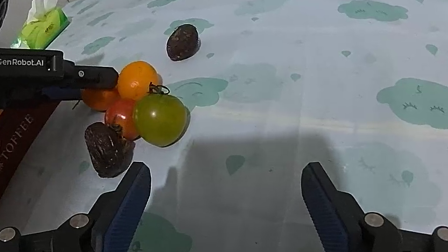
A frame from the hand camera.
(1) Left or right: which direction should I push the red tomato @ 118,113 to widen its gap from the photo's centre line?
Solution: Left
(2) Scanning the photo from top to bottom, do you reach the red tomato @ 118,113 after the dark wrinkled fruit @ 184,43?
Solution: Yes
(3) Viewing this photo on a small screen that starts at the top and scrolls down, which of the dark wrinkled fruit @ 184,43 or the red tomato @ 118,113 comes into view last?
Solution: The red tomato
